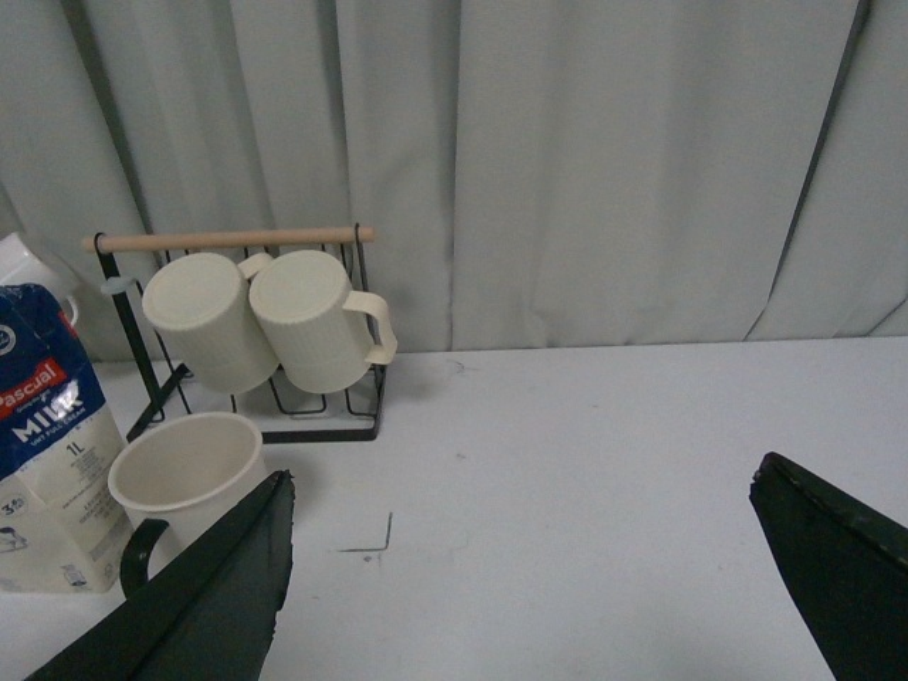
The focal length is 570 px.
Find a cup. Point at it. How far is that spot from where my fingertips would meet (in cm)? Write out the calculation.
Where the fingertips would meet: pixel (498, 474), depth: about 10.0 cm
Cup: pixel (196, 298), depth: about 41.9 cm
Ahead = object depth - fingertip depth = 41.9 - 10.0 = 31.9 cm
Right of the fingertips: about -20.0 cm
Down from the fingertips: about -5.9 cm
Distance = sqrt(ahead^2 + right^2 + down^2) = sqrt(31.9^2 + (-20.0)^2 + (-5.9)^2) = 38.1 cm
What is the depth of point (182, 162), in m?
0.484
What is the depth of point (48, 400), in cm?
33.0
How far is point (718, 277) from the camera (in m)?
0.584
